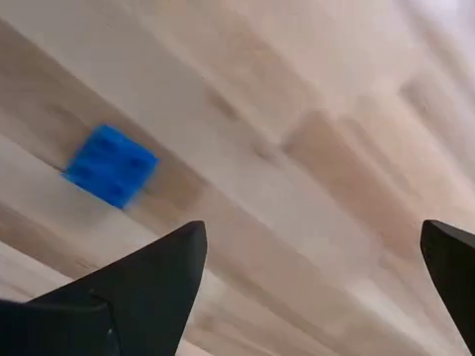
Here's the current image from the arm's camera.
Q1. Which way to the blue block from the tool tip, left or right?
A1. I'd say left.

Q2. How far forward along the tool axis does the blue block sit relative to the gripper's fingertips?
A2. About 54 millimeters, forward only.

